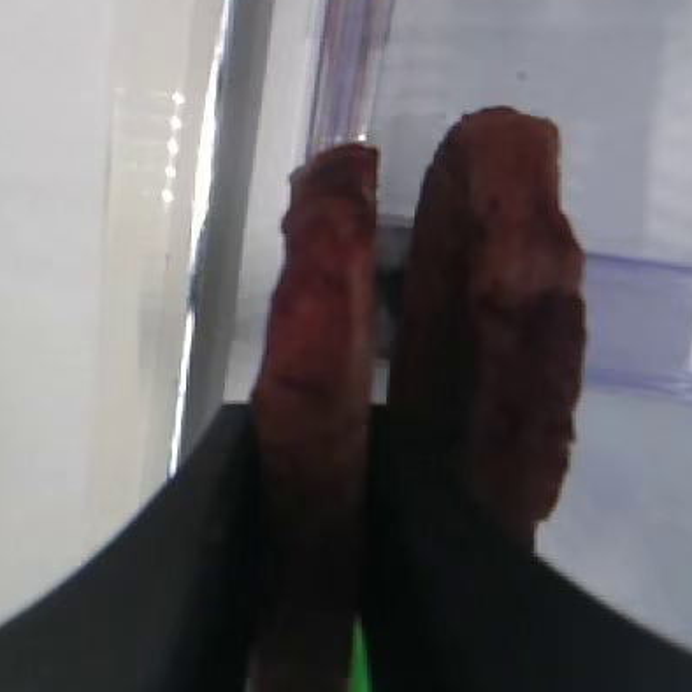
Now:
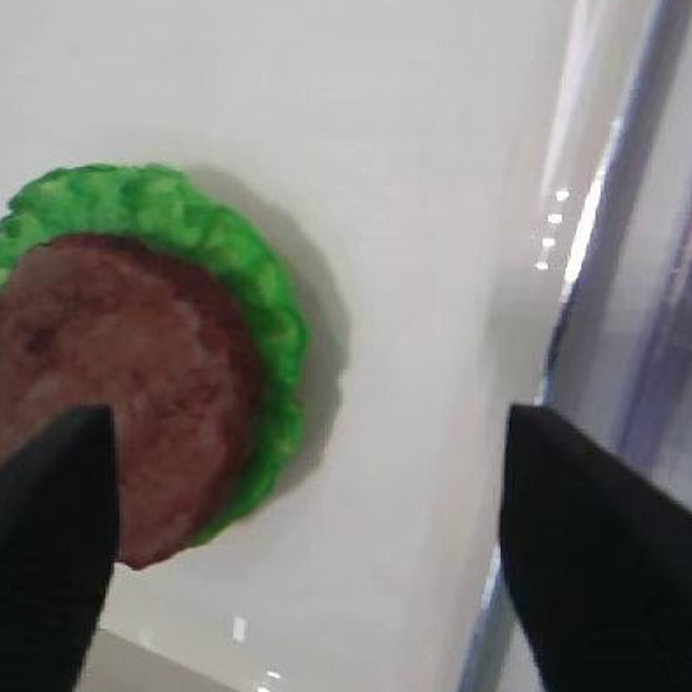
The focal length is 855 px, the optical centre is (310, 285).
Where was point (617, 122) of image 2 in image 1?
[211, 135]
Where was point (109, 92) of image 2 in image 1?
out of view
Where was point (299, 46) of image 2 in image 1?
out of view
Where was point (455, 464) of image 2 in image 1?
[96, 519]
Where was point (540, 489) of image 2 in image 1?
on the gripper
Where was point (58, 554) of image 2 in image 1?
on the gripper
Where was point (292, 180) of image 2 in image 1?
out of view
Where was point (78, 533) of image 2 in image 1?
on the gripper
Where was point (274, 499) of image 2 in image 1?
out of view
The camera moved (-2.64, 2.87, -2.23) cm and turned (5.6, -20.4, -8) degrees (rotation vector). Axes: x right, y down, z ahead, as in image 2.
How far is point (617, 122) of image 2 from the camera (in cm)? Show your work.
Same point in image 1: (211, 135)
Lens distortion: small
With the camera's turn undone = (211, 135) rotated by (-5.6, 20.4, 8) degrees = (535, 227)
Parallax in y = 227 - 122 = 105 px
Pixels from centre = 227 - 285 = -58 px
Depth = (focal length * move down - pixels from centre * move ahead) / parallax = (855 * 2.87 - (-58) * (-2.23)) / 105 = (2453.85 - 129.34) / 105 = 2324.51 / 105 = 22.1 cm
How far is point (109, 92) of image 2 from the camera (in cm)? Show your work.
Same point in image 1: out of view, so can't triangulate
Estimated depth: about 27.6 cm
